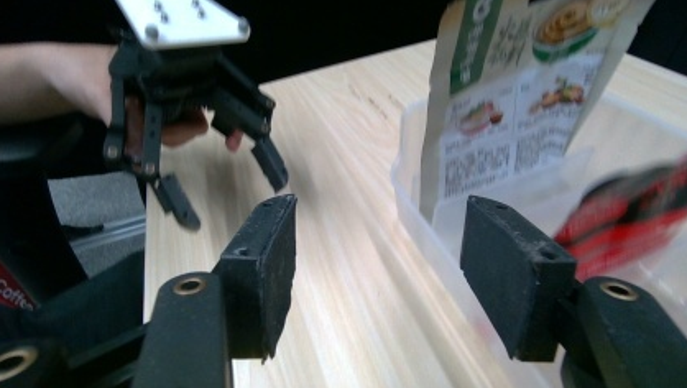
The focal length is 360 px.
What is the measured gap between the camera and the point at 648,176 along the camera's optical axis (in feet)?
0.48

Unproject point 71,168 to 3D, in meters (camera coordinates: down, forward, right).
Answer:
(-0.081, 1.132, -0.865)

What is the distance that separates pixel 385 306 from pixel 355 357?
0.127 feet

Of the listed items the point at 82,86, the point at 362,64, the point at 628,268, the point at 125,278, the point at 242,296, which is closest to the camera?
the point at 242,296

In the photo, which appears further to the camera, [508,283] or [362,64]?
[362,64]

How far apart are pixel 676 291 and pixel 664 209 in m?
0.10

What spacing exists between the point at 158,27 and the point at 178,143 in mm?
116

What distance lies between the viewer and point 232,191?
337 mm

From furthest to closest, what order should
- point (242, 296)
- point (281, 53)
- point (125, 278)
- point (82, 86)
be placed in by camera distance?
point (281, 53) > point (125, 278) > point (82, 86) > point (242, 296)

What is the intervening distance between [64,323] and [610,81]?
24.23 inches

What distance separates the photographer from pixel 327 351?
0.729 ft

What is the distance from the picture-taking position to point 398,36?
1.11 metres

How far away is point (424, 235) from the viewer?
236 mm

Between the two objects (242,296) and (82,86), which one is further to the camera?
(82,86)

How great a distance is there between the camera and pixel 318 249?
280mm

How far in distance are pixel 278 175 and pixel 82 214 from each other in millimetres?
1302

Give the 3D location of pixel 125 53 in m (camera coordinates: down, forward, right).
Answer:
(-0.093, 0.235, -0.144)

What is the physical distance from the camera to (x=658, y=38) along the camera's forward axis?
1.09 m

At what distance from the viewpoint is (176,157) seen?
15.09 inches

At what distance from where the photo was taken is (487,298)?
3.47 inches

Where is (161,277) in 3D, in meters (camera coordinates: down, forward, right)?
(0.064, 0.273, -0.139)

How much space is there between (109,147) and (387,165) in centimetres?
22.3
